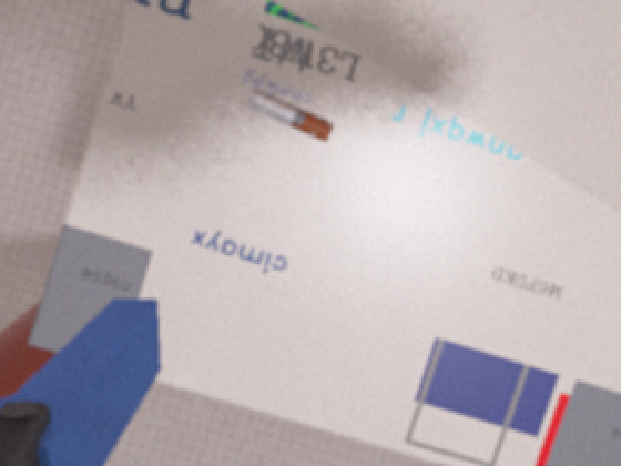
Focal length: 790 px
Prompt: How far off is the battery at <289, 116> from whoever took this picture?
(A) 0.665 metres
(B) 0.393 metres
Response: (B) 0.393 metres

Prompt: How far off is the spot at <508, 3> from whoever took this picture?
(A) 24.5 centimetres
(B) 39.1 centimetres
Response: (B) 39.1 centimetres

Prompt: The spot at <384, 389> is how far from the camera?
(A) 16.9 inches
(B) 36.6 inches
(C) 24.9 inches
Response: (A) 16.9 inches

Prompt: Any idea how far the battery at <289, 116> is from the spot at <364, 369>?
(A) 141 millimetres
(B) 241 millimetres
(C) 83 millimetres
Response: (A) 141 millimetres

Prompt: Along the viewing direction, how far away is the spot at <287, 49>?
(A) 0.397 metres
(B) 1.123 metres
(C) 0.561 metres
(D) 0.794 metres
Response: (A) 0.397 metres

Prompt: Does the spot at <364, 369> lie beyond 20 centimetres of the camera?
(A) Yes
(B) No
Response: (A) Yes

